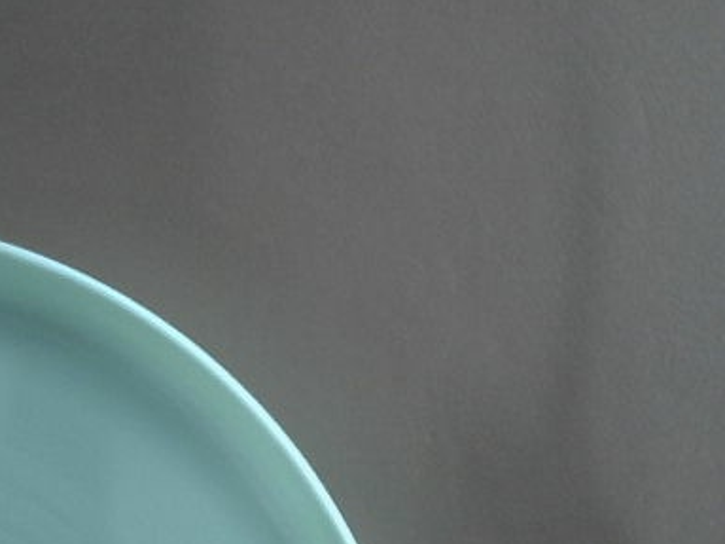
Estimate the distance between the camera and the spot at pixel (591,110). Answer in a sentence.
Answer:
The distance from the camera to the spot at pixel (591,110) comes out to 0.159 metres.
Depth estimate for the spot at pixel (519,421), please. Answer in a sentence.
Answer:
The range from the camera to the spot at pixel (519,421) is 0.156 metres.
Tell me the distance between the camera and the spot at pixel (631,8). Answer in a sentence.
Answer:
Judging by eye, the spot at pixel (631,8) is 0.160 metres from the camera.
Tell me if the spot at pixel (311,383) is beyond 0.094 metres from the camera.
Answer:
yes
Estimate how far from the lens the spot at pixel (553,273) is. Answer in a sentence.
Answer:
The spot at pixel (553,273) is at a depth of 0.158 metres.
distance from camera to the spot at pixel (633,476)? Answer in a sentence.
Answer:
The spot at pixel (633,476) appears at a camera distance of 0.156 metres.
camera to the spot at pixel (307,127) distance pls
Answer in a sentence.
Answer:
The photo places the spot at pixel (307,127) at a depth of 0.159 metres.
